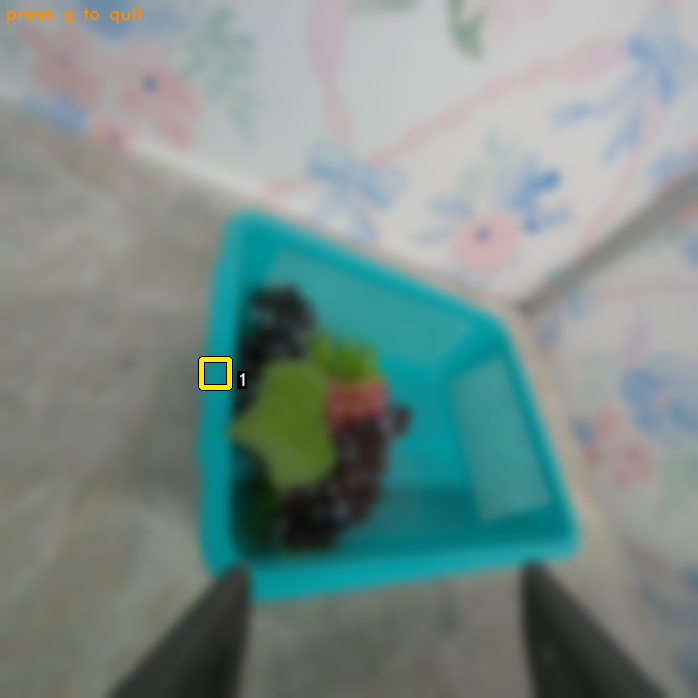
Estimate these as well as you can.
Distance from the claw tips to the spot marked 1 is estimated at 0.176 m.
